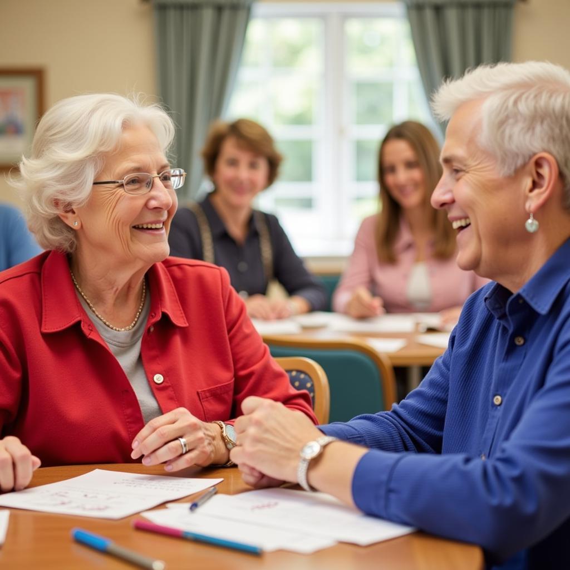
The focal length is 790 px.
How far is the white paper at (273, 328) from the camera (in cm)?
322.3
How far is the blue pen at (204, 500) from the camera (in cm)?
120.7
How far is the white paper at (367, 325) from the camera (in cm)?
340.4
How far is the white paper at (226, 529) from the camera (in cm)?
106.8
